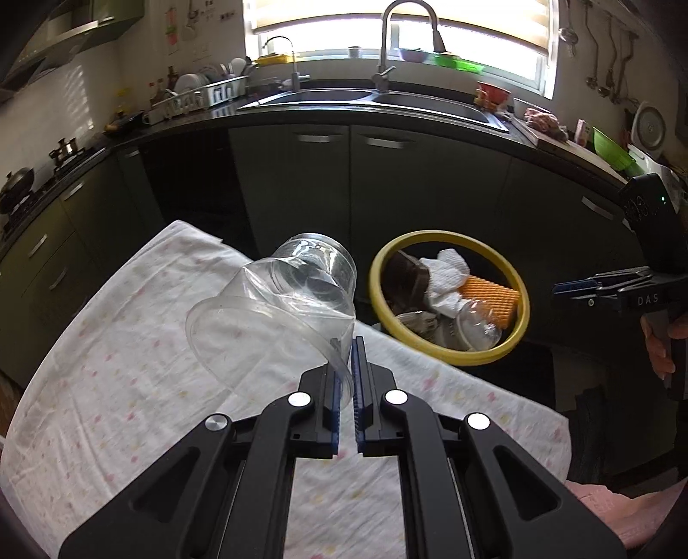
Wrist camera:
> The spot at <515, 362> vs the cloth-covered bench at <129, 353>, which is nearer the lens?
The cloth-covered bench at <129, 353>
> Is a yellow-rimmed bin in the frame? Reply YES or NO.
YES
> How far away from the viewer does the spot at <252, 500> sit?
Around 4 centimetres
